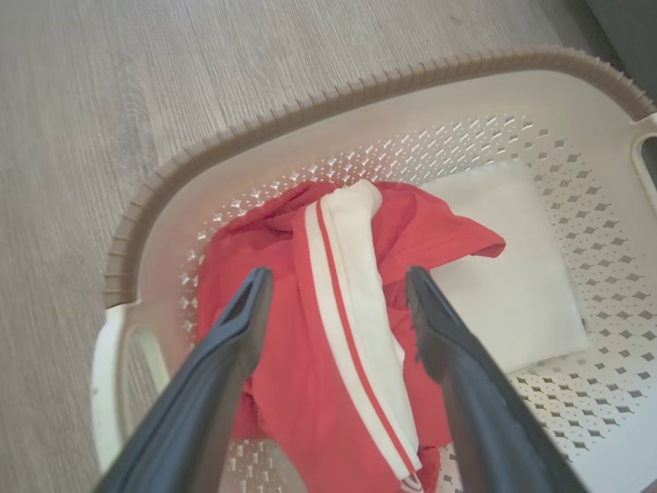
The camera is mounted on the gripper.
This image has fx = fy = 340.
* **the red garment at (x=352, y=273) camera depth:** 17.7cm
* **range the basket at (x=390, y=79) to the red garment at (x=352, y=273):** 9.8cm
* **the flat white cloth at (x=513, y=273) depth from viewpoint:** 25.8cm
* **the basket at (x=390, y=79) depth value:** 15.5cm
